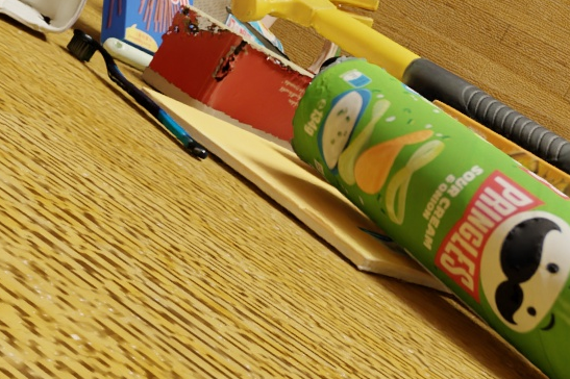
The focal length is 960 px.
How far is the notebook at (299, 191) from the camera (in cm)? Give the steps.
Endpoints: (151, 92), (447, 292)
Physical size ≈ 20.5 cm
Size in the image = √((447 - 151)² + (292 - 92)²) = 357 px
Distance from the camera = focal length · physical size / size in the image = 960 · 20.5 / 357 = 55.1 cm
